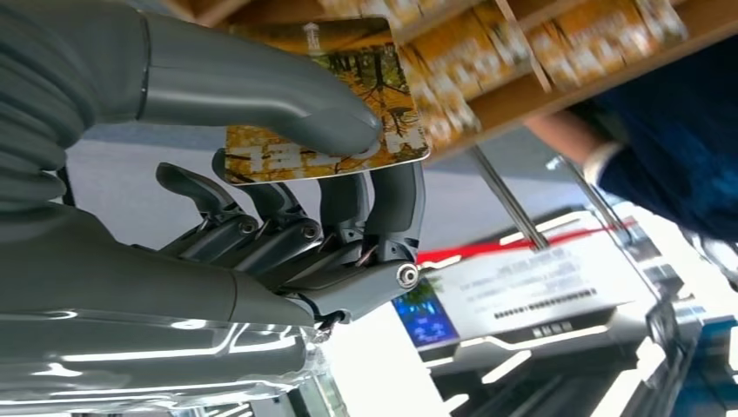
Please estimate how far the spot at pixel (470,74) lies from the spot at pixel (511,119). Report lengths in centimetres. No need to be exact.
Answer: About 6 cm
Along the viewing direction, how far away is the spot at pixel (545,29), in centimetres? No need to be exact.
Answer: About 23 cm
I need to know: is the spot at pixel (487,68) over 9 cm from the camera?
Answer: Yes
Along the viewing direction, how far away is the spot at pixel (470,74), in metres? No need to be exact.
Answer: About 0.23 m
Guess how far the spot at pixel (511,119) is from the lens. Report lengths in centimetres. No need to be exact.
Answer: About 27 cm
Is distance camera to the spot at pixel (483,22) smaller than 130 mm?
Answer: No
